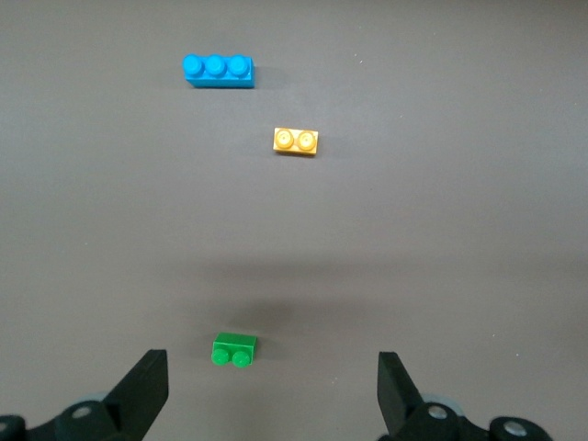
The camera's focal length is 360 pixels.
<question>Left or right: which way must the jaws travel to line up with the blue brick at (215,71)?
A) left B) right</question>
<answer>A</answer>
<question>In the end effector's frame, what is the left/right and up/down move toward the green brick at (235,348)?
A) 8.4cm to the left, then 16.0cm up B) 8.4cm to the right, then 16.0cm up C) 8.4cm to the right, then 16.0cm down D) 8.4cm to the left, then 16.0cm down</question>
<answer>D</answer>
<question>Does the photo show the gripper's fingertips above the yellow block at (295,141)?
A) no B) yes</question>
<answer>A</answer>
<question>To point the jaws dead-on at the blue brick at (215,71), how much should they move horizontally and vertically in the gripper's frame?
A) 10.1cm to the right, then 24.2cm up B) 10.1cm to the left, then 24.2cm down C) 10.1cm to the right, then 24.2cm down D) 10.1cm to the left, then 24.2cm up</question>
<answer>D</answer>
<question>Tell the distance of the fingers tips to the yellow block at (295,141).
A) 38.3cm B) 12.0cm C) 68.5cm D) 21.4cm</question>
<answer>A</answer>
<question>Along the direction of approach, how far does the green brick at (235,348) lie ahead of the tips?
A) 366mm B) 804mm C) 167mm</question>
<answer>A</answer>
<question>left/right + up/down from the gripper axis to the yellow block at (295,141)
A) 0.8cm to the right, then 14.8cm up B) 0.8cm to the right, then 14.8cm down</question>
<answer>A</answer>
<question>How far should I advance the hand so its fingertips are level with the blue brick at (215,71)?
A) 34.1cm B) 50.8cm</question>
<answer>A</answer>
